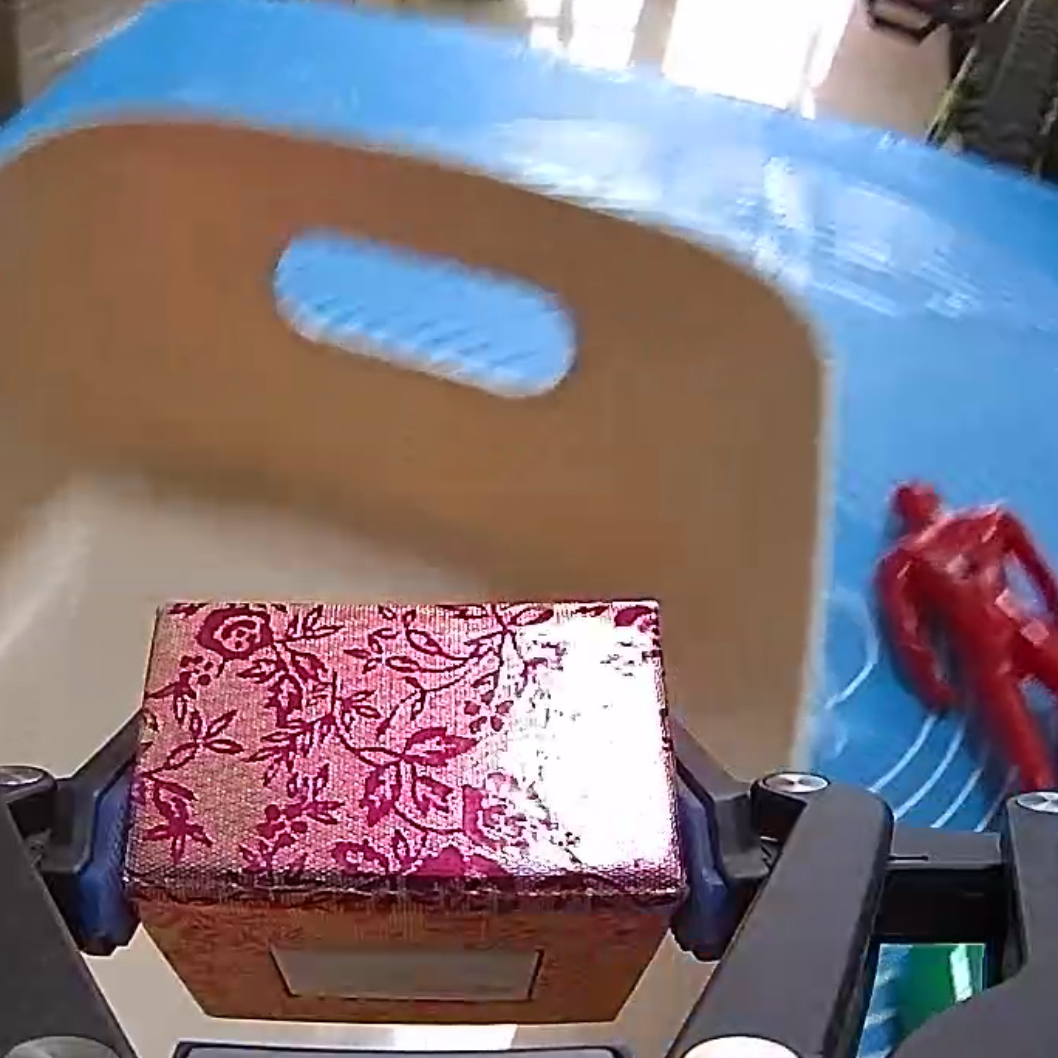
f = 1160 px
Prompt: Pulling the figurine toward the side edge of the photo it's farthest from: left or right?
Response: left

Prompt: Between the figurine and the image centre, which has the smaller pixel x-coordinate, the object or the centre?
Response: the centre

